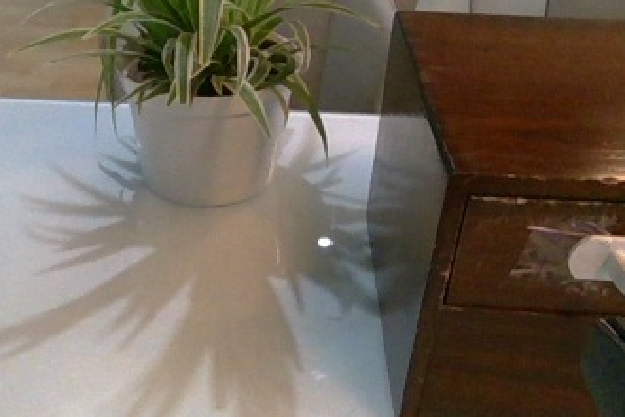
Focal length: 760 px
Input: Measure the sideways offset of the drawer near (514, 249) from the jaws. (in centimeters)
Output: Maybe 16 centimeters to the right.
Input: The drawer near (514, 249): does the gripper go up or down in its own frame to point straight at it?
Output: It's down in the gripper's frame.
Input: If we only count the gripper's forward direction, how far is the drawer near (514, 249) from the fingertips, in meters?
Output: The drawer near (514, 249): 0.26 meters.
